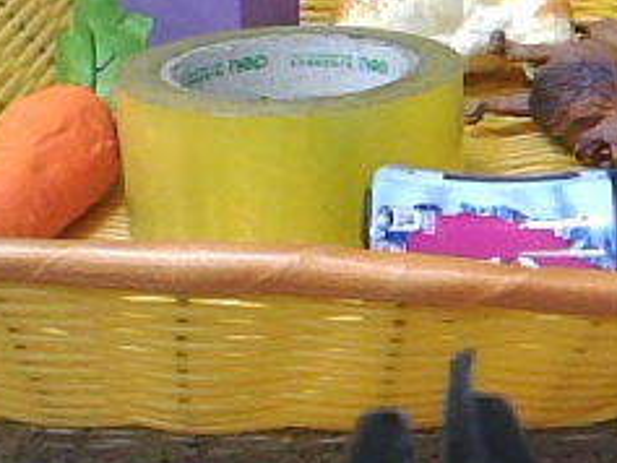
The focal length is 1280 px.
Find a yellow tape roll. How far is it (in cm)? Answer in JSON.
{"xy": [285, 133], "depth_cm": 35.9}
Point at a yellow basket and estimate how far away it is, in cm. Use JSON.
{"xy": [243, 329], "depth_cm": 26.8}
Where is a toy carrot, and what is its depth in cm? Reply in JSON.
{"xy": [32, 159], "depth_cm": 38.7}
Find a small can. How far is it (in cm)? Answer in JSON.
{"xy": [527, 219], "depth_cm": 31.1}
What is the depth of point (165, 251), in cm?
25.8
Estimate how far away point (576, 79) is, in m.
0.46
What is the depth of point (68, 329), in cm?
27.1
